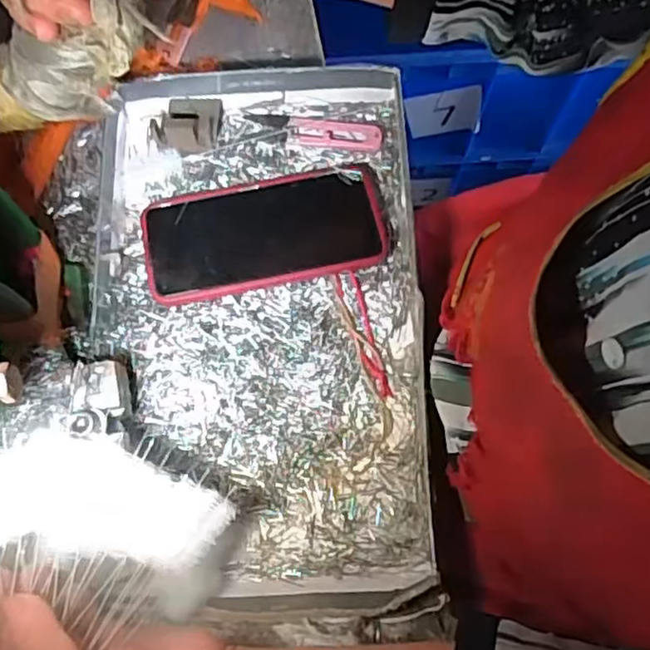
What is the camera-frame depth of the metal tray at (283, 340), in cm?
43.2
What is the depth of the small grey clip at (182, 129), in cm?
46.8
